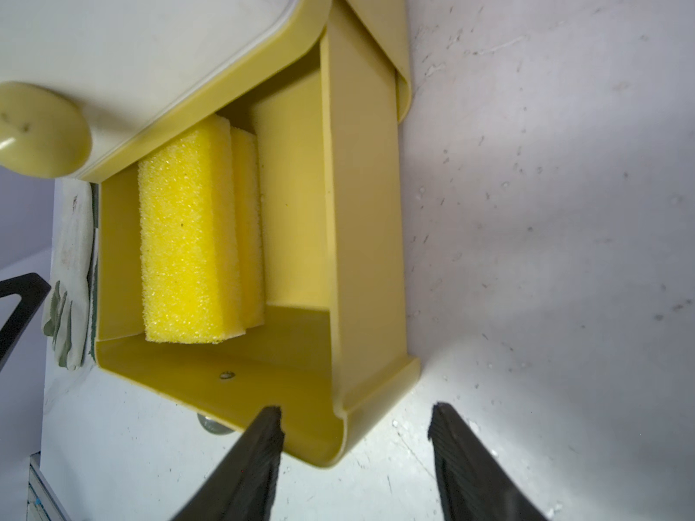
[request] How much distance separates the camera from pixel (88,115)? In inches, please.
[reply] Pixel (88,115) sits about 4.5 in away.
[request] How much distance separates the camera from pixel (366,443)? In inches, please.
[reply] Pixel (366,443) sits about 5.9 in away.
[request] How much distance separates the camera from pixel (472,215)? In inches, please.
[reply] Pixel (472,215) sits about 4.8 in away.
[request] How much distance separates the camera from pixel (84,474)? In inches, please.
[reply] Pixel (84,474) sits about 14.8 in away.
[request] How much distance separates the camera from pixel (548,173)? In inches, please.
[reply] Pixel (548,173) sits about 4.2 in away.
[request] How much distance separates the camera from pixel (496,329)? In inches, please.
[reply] Pixel (496,329) sits about 4.6 in away.
